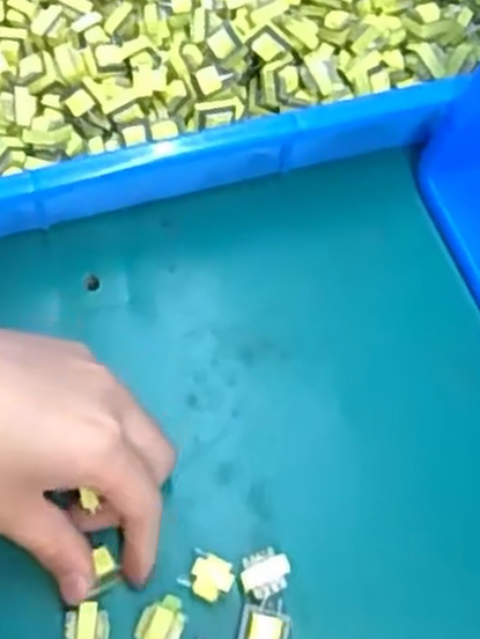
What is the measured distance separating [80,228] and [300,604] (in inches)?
7.83

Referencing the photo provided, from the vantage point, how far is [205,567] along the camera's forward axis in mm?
389

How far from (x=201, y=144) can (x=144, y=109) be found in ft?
0.180

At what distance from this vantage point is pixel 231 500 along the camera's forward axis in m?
0.419

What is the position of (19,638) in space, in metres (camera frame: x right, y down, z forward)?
(-0.091, 0.129, 0.402)

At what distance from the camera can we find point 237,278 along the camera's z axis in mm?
457

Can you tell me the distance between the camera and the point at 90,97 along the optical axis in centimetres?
43.9

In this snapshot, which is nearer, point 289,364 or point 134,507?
point 134,507

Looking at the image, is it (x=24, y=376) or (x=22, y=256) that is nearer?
(x=24, y=376)

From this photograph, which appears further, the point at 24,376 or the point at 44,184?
the point at 44,184

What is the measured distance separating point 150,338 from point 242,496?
8.3 centimetres

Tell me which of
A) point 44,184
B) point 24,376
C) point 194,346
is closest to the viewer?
point 24,376

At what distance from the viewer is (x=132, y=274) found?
45.4 cm

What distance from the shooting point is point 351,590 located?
416 millimetres

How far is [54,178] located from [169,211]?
0.079 metres

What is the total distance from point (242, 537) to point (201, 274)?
0.405 feet

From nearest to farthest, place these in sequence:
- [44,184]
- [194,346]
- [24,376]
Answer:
[24,376] < [44,184] < [194,346]

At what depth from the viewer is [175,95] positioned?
1.476 feet

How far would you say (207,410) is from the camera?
0.429 meters

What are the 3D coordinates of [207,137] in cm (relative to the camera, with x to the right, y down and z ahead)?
(-1.4, -8.2, 40.7)

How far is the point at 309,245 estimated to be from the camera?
46.3 centimetres

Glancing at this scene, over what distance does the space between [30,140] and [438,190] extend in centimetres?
20.7

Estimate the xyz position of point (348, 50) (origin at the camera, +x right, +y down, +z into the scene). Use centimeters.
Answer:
(5.6, -13.6, 45.4)
